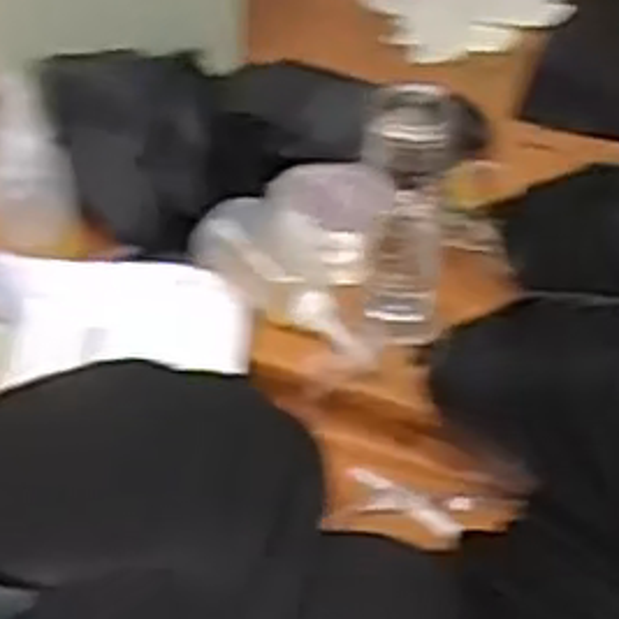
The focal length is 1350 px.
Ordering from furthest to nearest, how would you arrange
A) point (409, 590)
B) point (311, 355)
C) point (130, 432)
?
point (311, 355), point (130, 432), point (409, 590)

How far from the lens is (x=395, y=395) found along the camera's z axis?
968mm

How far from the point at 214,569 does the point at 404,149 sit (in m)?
0.317

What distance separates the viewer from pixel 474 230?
3.642 ft

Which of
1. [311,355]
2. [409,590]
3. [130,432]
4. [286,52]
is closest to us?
[409,590]

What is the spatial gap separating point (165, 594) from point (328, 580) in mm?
89

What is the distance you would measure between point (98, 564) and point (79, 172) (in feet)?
1.157

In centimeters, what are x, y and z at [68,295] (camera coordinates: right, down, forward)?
(-16.7, -1.0, 95.7)

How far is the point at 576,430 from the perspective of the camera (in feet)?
2.851

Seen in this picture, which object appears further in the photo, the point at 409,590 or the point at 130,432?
the point at 130,432

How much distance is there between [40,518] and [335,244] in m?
0.324

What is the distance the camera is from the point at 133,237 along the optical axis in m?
1.045

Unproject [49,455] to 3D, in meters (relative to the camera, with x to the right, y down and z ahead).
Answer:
(-0.156, 0.088, 0.840)

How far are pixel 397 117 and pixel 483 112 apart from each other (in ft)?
1.147

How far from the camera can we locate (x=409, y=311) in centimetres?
105.0

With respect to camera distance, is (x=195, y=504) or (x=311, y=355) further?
(x=311, y=355)

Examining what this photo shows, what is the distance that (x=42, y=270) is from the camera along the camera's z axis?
0.968 meters

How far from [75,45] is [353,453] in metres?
0.369

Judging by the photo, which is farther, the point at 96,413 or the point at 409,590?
the point at 96,413

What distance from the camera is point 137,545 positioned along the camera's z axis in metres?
0.790

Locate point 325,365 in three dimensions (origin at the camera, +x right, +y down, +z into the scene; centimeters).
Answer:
(1.2, 4.0, 98.8)

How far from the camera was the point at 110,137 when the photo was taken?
1.019 meters

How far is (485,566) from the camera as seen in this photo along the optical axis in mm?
783
